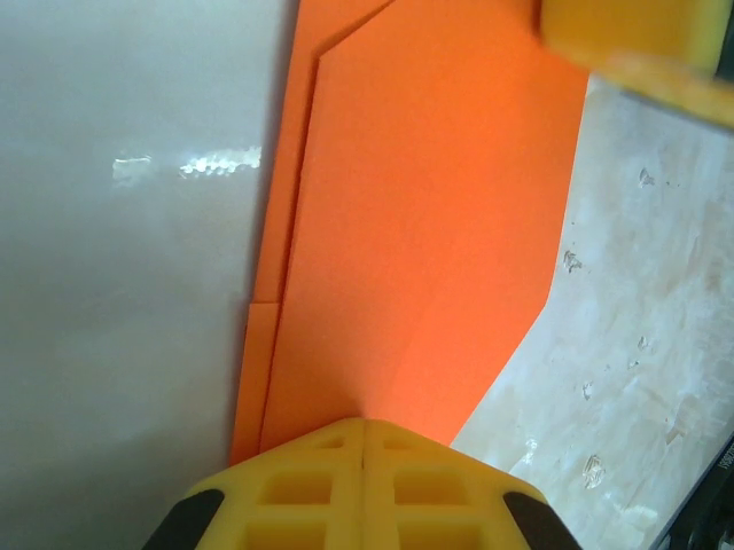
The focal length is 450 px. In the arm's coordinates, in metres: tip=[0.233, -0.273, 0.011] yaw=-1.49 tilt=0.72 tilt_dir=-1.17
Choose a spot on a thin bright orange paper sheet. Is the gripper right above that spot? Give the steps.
Thin bright orange paper sheet: pixel (439, 131)
Where the gripper would land: (360, 441)
Error right in the picture ≈ 0.018 m
Error up in the picture ≈ 0.063 m
Picture right, in the arm's axes = (cos(yaw), sin(yaw)) = (cos(-1.49), sin(-1.49)) = (0.081, -0.997)
Picture up, in the arm's axes = (-sin(yaw), cos(yaw)) = (0.997, 0.081)
Move = error right × picture right + error up × picture up = 0.018 × (0.081, -0.997) + 0.063 × (0.997, 0.081) = (0.064, -0.013) m
Target = tip + move = (0.233, -0.273) + (0.064, -0.013) = (0.297, -0.286) m
Length of the move = √(0.064² + (-0.013)²) = 0.065 m
Lined up (within 0.02 m)? 0.065 ≥ 0.02, so no
